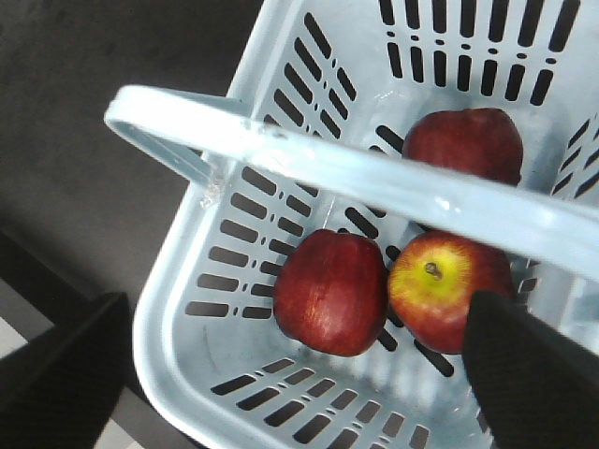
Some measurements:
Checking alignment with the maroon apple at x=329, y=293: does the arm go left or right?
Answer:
Looks like right.
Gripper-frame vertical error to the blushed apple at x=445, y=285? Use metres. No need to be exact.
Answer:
The gripper should go 0.07 m down.
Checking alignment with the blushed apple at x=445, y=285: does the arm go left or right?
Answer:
Looks like right.
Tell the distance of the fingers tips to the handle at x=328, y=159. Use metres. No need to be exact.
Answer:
0.05 m.
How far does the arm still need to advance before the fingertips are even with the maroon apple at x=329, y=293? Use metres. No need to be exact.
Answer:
Approx. 0.16 m.
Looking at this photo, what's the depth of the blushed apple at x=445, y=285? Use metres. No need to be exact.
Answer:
It's about 0.28 m away.
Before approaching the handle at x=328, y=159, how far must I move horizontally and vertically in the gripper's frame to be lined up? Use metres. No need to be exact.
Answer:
Move 0.01 m right and 0.04 m up.
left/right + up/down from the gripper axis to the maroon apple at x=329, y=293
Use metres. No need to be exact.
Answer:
You'd move 0.02 m right and 0.09 m down.
